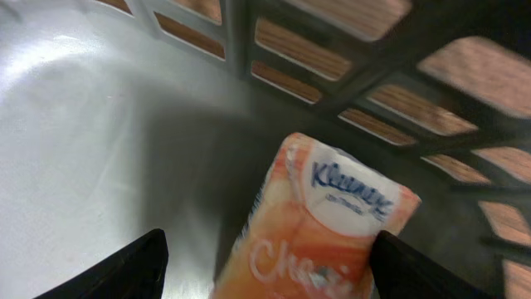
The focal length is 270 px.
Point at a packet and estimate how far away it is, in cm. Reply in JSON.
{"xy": [328, 202], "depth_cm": 8.6}
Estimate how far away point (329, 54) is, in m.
0.067
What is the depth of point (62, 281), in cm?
11.0
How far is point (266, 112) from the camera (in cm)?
11.0
